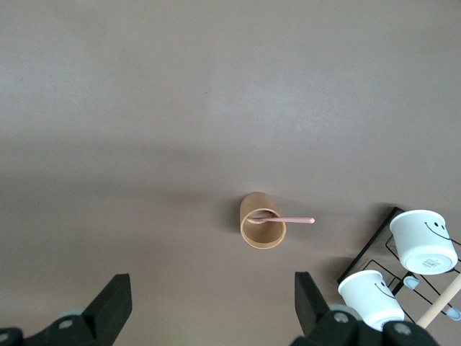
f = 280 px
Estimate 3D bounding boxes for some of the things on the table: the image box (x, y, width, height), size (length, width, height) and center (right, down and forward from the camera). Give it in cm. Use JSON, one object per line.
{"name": "brown cup", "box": [240, 192, 46, 57], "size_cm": [8.2, 8.1, 12.0], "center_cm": [6.1, 8.9, 57.0]}

